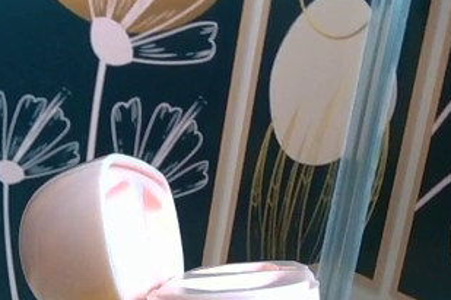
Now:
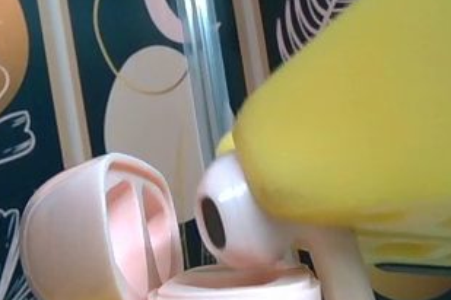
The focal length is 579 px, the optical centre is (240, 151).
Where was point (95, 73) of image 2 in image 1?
[285, 3]
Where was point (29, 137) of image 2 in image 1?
[211, 47]
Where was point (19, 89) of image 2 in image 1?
[216, 1]
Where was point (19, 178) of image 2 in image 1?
[190, 81]
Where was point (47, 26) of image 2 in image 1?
out of view
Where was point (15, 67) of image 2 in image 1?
out of view
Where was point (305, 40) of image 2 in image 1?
out of view
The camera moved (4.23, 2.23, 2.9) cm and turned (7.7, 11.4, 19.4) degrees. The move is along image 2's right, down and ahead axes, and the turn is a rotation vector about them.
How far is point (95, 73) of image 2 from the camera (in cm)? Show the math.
Match in image 1: (285, 3)
Lens distortion: small
With the camera's turn undone = (285, 3) rotated by (-7.7, -11.4, -19.4) degrees = (133, 94)
Parallax in x = 133 - 95 = 38 px
Pixels from centre = 133 - 240 = -107 px
Depth = (focal length × move right - pixels from centre × move ahead) / parallax = (579 × 4.23 - (-107) × 2.9) / 38 = (2449.17 - (-310.3)) / 38 = 2759.47 / 38 = 72.6 cm
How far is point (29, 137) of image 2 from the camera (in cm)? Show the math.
Match in image 1: (211, 47)
Lens distortion: small
With the camera's turn undone = (211, 47) rotated by (-7.7, -11.4, -19.4) degrees = (75, 158)
Parallax in x = 75 - 29 = 46 px
Pixels from centre = 75 - 240 = -165 px
Depth = (focal length × move right - pixels from centre × move ahead) / parallax = (579 × 4.23 - (-165) × 2.9) / 46 = (2449.17 - (-478.5)) / 46 = 2927.67 / 46 = 63.6 cm
